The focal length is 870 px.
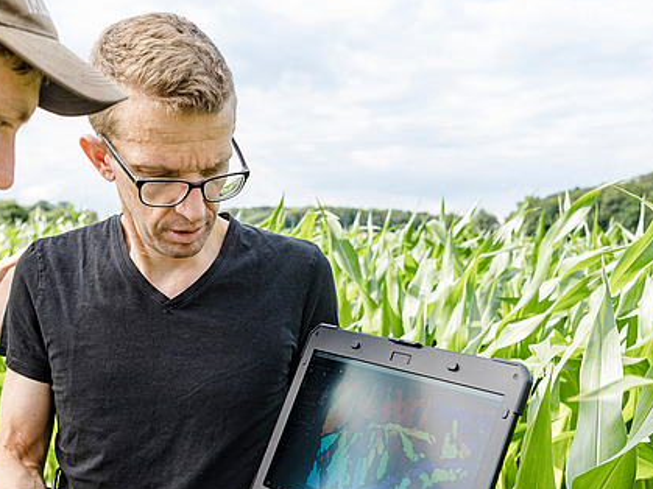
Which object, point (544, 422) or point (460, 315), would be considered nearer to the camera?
point (544, 422)

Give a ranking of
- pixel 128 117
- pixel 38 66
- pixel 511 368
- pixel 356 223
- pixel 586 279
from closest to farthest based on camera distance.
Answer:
pixel 38 66 → pixel 511 368 → pixel 128 117 → pixel 586 279 → pixel 356 223

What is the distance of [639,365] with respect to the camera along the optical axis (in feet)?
4.28

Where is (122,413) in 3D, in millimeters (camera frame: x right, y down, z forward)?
(-322, 267, 1366)

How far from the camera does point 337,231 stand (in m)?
2.42

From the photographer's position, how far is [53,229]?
655 centimetres

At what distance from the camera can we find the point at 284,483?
4.01 ft

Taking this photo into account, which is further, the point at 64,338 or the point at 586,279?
the point at 586,279

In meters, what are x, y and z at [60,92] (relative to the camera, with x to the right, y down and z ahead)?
(-0.29, -0.17, 0.97)

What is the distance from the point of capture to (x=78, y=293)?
55.7 inches

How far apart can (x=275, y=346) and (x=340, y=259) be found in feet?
2.28

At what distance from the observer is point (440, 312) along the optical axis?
1855 millimetres

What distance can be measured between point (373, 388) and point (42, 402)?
625mm

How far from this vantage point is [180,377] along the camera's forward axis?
1367 millimetres

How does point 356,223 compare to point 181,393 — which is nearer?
point 181,393

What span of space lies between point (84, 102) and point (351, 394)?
51 cm

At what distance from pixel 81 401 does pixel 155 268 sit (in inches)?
9.5

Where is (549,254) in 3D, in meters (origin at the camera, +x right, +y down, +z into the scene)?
(0.51, 0.02, 2.01)

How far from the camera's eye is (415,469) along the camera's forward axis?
3.37 feet

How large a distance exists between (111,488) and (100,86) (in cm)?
70

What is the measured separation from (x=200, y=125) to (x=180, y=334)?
33 centimetres

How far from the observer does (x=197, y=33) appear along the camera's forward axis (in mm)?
1395

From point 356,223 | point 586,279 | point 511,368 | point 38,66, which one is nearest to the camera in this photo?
point 38,66
